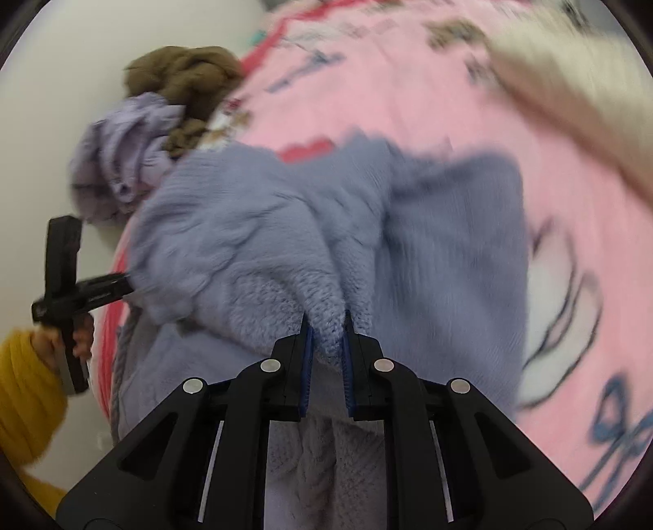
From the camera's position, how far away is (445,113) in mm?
230

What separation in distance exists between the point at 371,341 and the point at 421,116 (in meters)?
0.268

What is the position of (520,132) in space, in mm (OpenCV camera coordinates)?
(207, -134, 180)

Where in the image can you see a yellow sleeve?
[25,387]

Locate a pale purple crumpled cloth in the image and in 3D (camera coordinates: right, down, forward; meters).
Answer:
[123,159], at (-0.430, -0.211, 0.372)

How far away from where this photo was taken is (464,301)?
12.9cm

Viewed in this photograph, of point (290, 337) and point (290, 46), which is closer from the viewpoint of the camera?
point (290, 337)

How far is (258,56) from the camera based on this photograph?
64.1cm

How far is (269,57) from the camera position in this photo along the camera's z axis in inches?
24.07

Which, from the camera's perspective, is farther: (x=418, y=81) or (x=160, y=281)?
(x=418, y=81)

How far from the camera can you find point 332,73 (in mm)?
372

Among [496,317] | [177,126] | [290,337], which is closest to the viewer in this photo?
[290,337]

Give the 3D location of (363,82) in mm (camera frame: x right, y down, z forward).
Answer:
(60, -281, 324)

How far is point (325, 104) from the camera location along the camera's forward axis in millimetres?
332

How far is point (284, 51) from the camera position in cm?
58.6

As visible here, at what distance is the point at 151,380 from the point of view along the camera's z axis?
0.221m

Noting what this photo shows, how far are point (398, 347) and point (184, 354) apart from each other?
0.199 meters

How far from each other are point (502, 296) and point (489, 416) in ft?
0.311

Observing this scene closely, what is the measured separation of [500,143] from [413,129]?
0.100 meters
